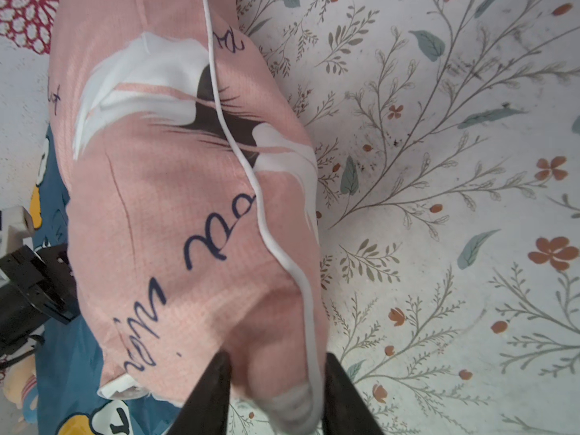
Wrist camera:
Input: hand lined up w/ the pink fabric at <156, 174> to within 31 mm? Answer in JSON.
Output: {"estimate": false}
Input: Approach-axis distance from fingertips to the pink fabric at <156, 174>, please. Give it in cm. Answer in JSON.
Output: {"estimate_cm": 4.8}
